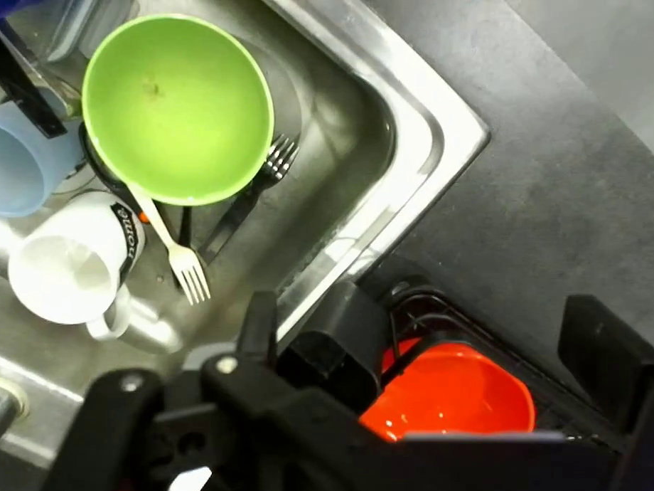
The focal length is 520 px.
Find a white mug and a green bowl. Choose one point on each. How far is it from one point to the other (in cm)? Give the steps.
White mug: at (71, 263), depth ≈ 44.3 cm
Green bowl: at (177, 110), depth ≈ 44.5 cm
Offset in the image plane ≈ 15.8 cm
Depth offset = 44.5 − 44.3 = 0.2 cm
Distance = √(offset in the image plane² + depth offset²) = √(15.8² + 0.2²) = 15.8 cm
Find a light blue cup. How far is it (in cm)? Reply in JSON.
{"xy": [3, 160], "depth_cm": 45.1}
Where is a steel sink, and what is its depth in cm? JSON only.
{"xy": [448, 125], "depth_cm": 36.0}
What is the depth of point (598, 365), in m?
0.14
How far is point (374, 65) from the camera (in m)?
0.34
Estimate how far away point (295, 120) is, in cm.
48.0
